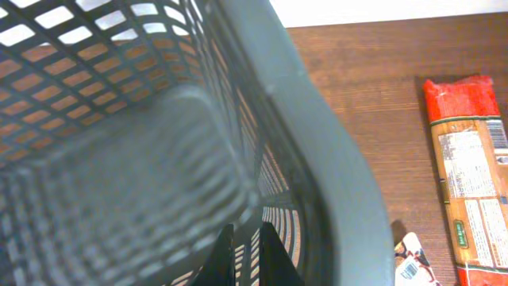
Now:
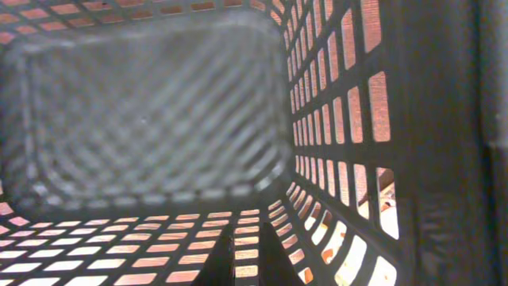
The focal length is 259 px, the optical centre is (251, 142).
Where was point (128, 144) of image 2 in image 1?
[131, 218]
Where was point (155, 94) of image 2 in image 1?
[159, 171]
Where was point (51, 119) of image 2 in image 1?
[59, 194]
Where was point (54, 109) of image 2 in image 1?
[64, 184]
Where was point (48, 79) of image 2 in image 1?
[62, 156]
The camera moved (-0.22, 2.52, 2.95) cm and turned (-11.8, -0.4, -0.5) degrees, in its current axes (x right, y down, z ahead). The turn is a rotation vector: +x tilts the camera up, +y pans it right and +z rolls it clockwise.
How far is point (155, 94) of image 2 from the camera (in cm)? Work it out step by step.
Same point in image 1: (159, 171)
Lens distortion: small
Corrected for the turn = (159, 171) rotated by (11.8, 0.4, 0.5) degrees = (161, 117)
Shift in y = 117 - 94 = 23 px
Pixels from centre = 117 - 142 = -25 px
Depth = (focal length * move down - pixels from centre * move ahead) / shift = (259 * 2.52 - (-25) * 2.95) / 23 = (652.68 - (-73.75)) / 23 = 726.43 / 23 = 31.6 cm
